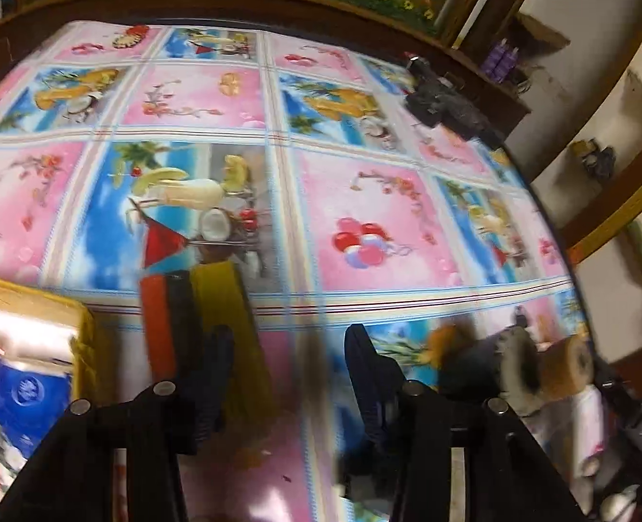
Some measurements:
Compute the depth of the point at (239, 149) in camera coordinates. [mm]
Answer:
207 millimeters.
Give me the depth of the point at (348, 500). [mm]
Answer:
118 millimeters.
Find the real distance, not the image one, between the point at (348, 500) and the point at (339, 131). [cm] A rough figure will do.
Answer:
28 centimeters.
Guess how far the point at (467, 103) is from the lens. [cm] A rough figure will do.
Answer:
39 centimeters.
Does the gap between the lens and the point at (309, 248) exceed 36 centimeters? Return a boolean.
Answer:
False
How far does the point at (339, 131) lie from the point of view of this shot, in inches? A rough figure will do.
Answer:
10 inches.
